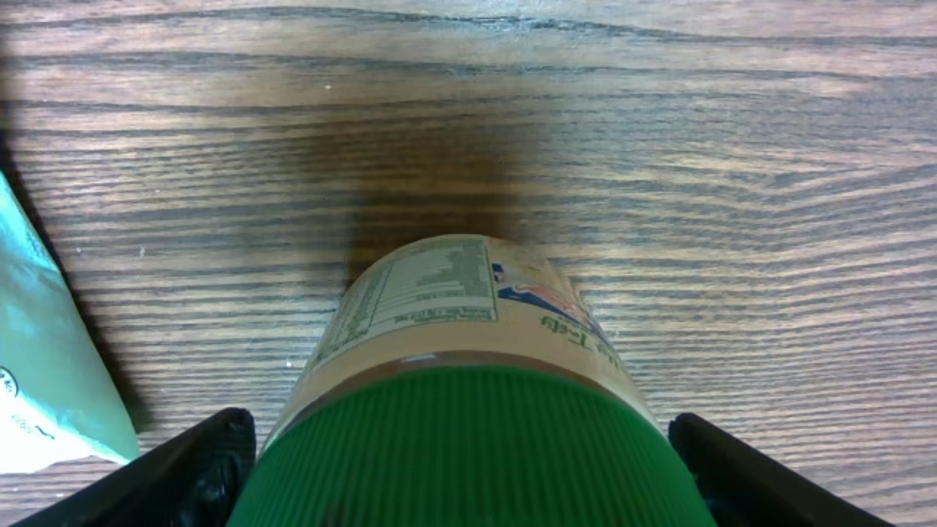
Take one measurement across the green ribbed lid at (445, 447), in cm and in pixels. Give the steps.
Physical size ~ 5.3 cm
Opposite edges: (271, 447), (669, 447)
Apparent size = 669 - 271 = 398 px
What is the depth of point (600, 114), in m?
0.11
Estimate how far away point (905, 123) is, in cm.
11.0
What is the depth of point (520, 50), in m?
0.10
